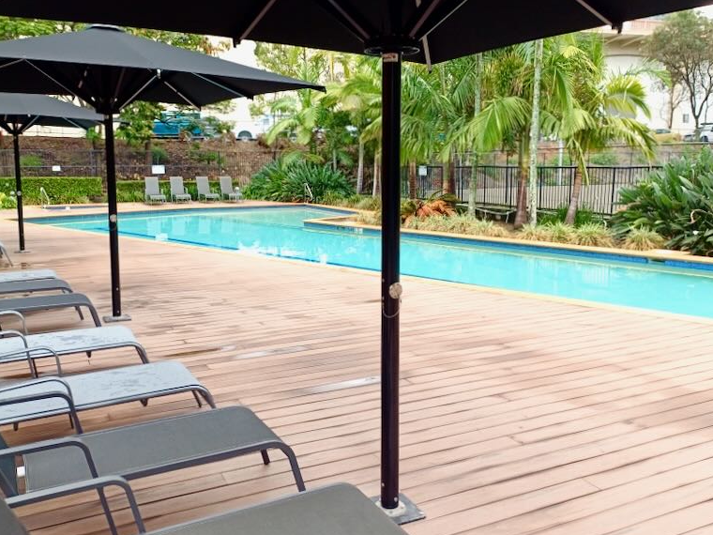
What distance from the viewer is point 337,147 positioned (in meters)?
22.1

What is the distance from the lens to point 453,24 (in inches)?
135

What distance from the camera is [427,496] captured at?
2805mm

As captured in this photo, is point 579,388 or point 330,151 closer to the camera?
point 579,388

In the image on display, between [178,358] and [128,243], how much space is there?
7.14 metres

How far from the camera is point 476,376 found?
433 cm

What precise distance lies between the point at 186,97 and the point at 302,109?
15559 mm

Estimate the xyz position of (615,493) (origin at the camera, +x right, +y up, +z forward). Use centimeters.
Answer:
(106, -92, 285)

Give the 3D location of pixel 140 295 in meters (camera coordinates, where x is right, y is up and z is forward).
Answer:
(-2.14, -0.27, 6.89)

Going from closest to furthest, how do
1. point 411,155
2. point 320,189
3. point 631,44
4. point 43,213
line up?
point 411,155 → point 43,213 → point 320,189 → point 631,44

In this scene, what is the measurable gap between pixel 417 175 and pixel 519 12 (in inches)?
637

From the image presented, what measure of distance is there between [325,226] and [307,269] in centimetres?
783

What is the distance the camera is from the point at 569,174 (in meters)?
15.9

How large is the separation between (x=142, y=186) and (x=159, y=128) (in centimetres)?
602

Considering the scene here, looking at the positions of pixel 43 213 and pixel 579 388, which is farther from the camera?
pixel 43 213

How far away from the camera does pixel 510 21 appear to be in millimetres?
3208

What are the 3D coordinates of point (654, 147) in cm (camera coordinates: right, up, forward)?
(610, 245, 1422)

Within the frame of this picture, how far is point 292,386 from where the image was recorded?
415 cm

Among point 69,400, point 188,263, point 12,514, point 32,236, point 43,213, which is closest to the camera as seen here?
point 12,514

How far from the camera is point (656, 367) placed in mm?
4523

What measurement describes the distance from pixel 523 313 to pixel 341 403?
2.76 m

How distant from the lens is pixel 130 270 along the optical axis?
334 inches

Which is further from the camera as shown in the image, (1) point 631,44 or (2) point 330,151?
(1) point 631,44
